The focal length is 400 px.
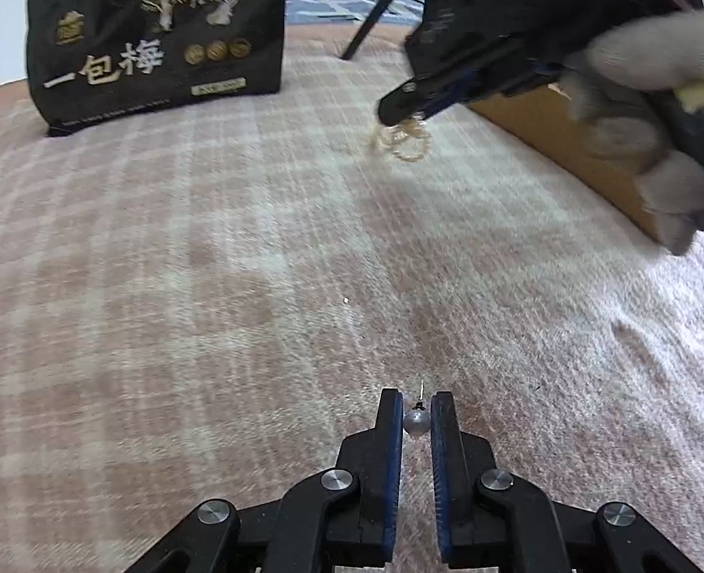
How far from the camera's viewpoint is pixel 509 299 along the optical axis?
7.54 inches

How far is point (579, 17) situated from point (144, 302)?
0.700ft

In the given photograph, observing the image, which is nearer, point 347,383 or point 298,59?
point 347,383

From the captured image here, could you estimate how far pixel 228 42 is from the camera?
0.906 ft

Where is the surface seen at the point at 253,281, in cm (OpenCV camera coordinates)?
(-4.7, -0.3, 18.6)

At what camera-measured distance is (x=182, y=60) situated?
0.275 meters

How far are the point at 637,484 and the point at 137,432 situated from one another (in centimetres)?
21.8

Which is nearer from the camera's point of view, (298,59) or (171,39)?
(171,39)

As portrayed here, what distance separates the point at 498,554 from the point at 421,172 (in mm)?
234

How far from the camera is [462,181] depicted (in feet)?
0.838

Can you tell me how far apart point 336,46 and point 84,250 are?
0.384 meters

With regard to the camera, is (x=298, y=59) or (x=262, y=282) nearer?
(x=262, y=282)

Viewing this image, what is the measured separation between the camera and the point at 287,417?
0.147 m

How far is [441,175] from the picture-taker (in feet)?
0.842

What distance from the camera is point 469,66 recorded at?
14.7 cm

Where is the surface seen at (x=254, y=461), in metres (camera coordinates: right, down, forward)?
(-0.038, 0.064, 0.135)

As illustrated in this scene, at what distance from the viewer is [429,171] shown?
10.14 inches
